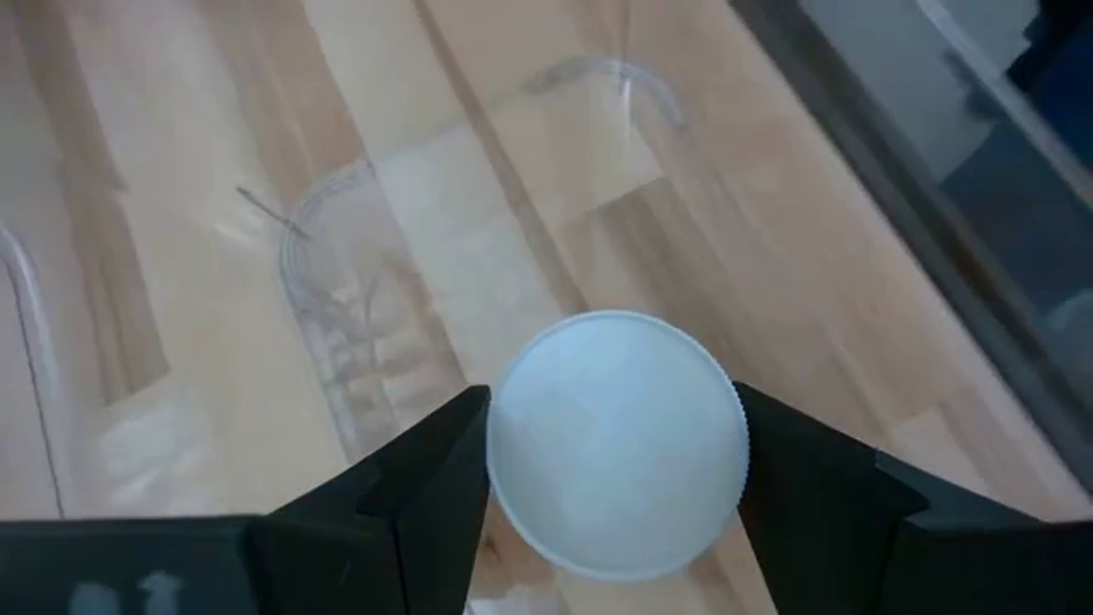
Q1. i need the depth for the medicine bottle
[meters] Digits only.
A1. 0.092

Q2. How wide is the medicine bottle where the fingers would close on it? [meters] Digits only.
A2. 0.043

